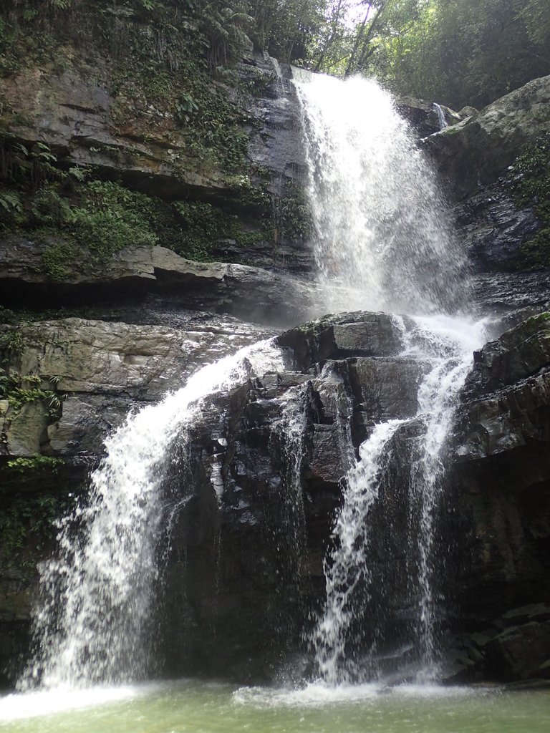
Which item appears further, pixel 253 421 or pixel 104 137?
pixel 104 137

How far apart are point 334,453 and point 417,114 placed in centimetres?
1421

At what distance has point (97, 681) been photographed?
704 cm

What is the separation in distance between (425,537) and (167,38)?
15.2 m

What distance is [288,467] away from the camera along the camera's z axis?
694cm

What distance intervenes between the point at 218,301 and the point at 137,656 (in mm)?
7619

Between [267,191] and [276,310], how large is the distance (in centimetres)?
395

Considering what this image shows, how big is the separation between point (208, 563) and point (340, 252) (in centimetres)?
967

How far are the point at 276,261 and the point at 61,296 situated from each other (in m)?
5.47

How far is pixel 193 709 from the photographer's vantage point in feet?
17.4

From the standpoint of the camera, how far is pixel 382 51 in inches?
925

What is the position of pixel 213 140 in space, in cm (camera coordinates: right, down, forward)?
(-169, -615, 1429)

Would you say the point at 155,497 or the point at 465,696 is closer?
the point at 465,696

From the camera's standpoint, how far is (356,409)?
743cm

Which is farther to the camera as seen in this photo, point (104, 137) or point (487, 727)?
point (104, 137)

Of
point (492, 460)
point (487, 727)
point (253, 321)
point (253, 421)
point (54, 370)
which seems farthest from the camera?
point (253, 321)

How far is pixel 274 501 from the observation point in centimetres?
683

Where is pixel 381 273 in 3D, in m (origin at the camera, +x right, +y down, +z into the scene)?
(2.85, -2.49, 14.07)

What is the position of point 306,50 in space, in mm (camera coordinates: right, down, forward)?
(1261, -12798, 21250)

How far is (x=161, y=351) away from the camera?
10.3m

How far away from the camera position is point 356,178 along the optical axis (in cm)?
1514

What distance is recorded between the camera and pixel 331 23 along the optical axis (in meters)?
22.6

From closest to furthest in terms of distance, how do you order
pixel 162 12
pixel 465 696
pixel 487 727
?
pixel 487 727, pixel 465 696, pixel 162 12
